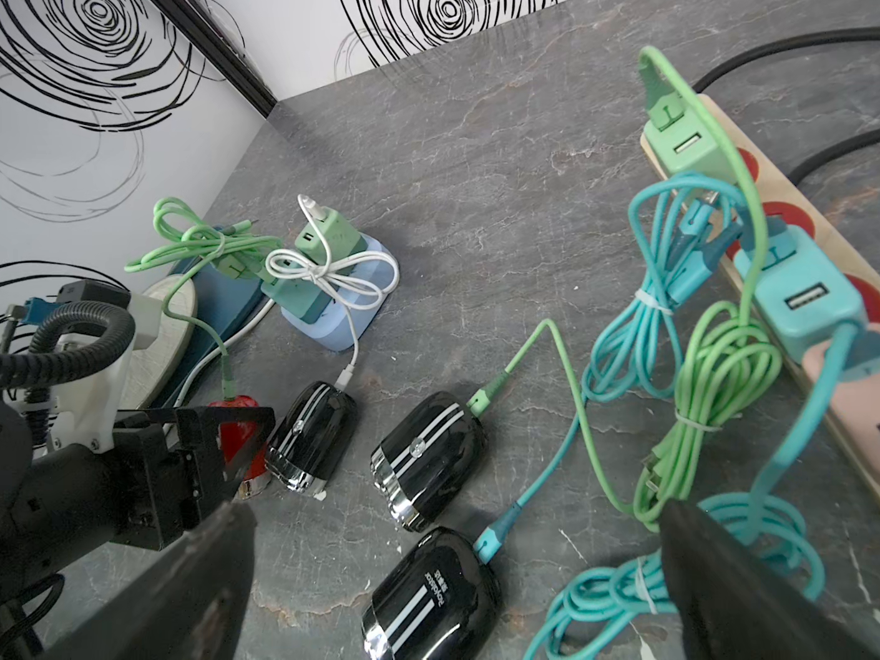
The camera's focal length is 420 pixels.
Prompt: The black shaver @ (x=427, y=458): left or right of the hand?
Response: left

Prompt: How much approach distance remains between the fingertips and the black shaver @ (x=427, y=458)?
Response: about 11.1cm

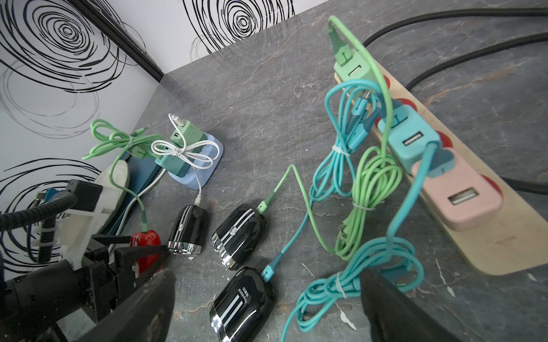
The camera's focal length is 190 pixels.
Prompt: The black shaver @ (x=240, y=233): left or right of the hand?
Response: left

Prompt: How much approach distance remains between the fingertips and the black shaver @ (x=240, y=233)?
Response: about 11.0cm

